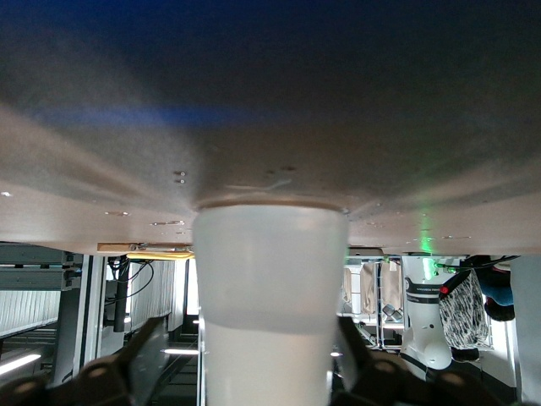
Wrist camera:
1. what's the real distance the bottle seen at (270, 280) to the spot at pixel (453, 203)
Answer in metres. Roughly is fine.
0.08 m.
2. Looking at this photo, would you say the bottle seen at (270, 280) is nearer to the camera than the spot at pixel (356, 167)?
No.
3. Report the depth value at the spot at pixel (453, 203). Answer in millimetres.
131 mm.
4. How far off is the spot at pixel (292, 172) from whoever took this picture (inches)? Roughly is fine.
3 in.
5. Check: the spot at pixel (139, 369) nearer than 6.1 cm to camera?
No.
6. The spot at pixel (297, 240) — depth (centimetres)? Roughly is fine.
12 cm.
